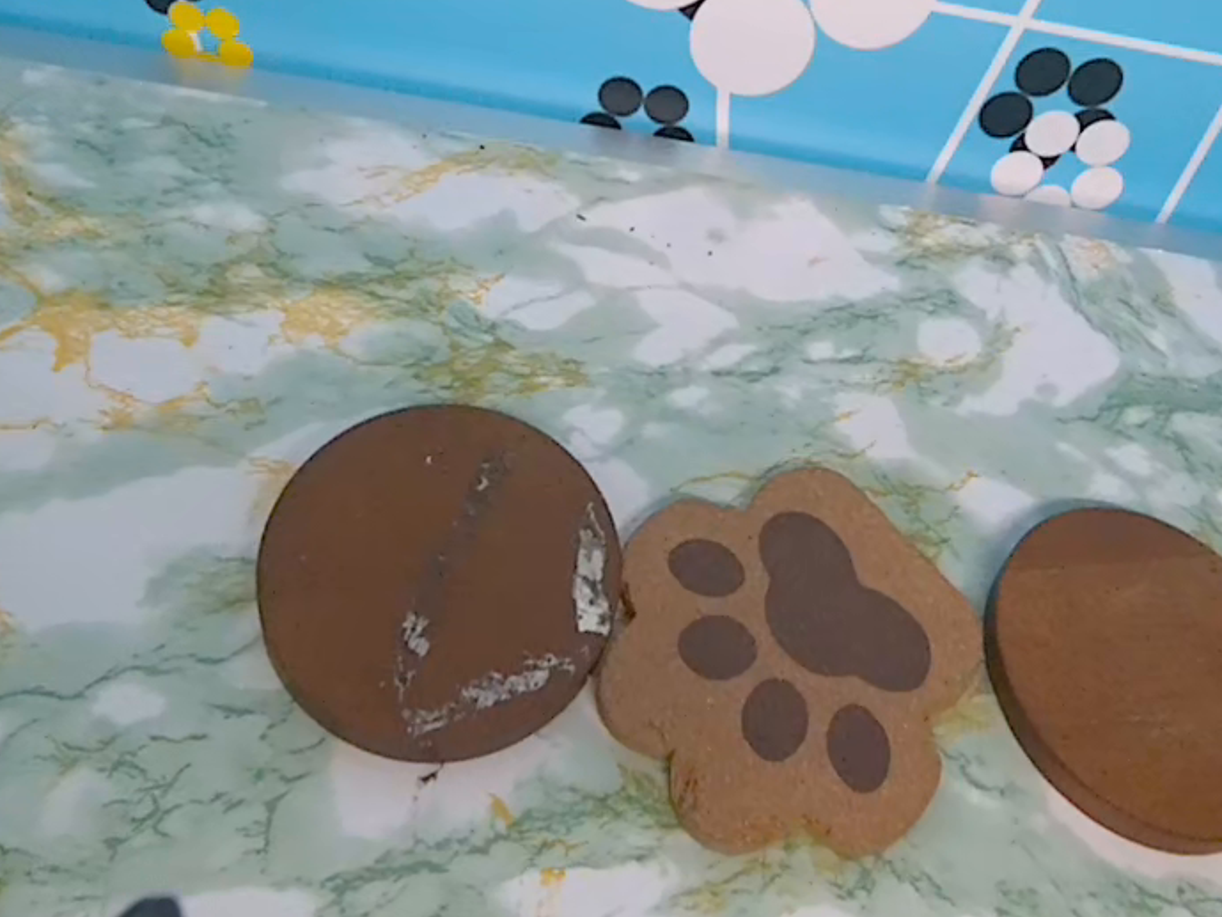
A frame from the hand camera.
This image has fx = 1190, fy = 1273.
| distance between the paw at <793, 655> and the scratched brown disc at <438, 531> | 119 millimetres |
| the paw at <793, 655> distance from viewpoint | 381 millimetres |
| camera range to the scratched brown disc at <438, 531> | 382 millimetres |
